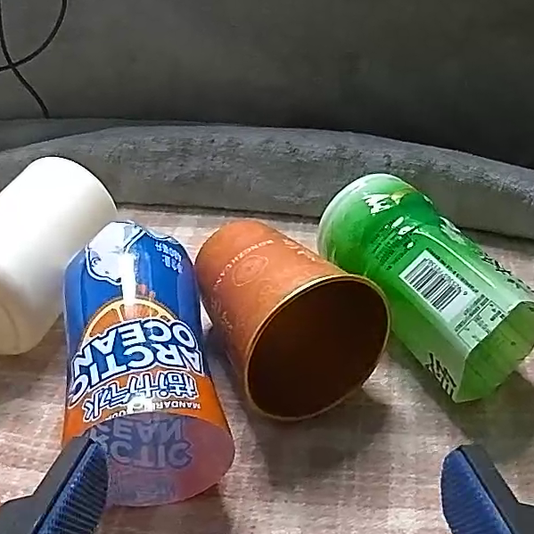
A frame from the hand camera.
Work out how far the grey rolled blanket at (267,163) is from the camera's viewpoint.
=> I'd estimate 35.1 cm.
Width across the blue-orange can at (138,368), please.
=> About 5.4 cm, judging by the image.
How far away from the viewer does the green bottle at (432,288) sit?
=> Close to 23.4 cm.
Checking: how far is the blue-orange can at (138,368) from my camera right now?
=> Its depth is about 18.8 cm.
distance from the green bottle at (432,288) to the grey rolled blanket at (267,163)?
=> I get 16.2 cm.
